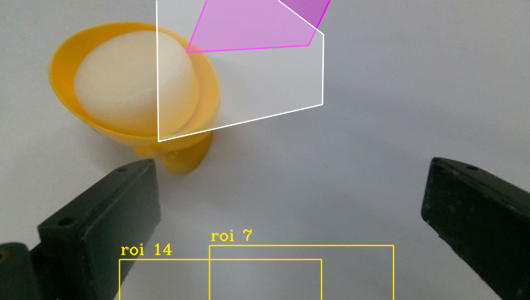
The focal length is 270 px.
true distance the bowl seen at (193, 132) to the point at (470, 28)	9 inches.
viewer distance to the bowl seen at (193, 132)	6 inches.
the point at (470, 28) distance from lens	9 inches.
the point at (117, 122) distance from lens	6 inches.
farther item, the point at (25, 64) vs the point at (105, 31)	The point at (25, 64).
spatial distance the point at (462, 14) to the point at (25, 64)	16 inches.
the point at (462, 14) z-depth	9 inches.
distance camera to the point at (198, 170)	7 inches.
